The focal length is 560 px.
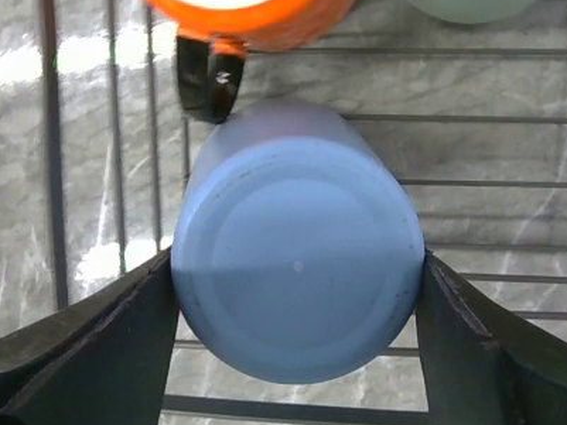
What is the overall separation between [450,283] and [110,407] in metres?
0.072

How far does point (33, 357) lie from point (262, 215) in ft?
0.191

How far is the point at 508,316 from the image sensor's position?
0.099 m

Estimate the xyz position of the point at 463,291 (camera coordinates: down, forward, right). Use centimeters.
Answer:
(1.6, 11.3, 3.7)

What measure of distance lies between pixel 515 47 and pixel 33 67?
245 millimetres

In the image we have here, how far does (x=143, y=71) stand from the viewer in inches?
11.31

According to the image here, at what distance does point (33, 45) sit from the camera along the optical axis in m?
0.292

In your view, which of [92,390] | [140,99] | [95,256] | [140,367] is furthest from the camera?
[95,256]

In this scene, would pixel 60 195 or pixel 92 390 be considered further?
pixel 60 195

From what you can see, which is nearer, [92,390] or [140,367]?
[92,390]

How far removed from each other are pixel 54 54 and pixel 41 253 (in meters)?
0.109

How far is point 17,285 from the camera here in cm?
32.5

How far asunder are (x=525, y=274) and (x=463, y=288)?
0.629 ft

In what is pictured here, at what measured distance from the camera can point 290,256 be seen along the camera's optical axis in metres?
0.129

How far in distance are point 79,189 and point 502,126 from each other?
0.736ft

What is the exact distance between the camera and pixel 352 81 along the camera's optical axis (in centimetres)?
27.4

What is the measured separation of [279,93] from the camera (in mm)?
280

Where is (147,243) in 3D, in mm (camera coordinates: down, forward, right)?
(17, 308, -74)

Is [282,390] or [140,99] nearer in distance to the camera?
[140,99]

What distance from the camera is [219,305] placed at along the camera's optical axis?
13.2 cm

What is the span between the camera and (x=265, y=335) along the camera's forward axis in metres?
0.133

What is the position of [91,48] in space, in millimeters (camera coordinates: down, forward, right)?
(-84, 288, -98)

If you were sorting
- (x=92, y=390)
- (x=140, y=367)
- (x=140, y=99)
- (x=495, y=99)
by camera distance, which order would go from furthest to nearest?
(x=140, y=99), (x=495, y=99), (x=140, y=367), (x=92, y=390)
